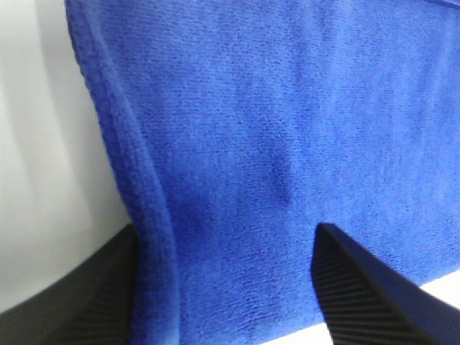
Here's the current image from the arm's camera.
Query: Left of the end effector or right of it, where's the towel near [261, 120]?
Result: right
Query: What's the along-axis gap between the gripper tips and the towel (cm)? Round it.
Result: 3
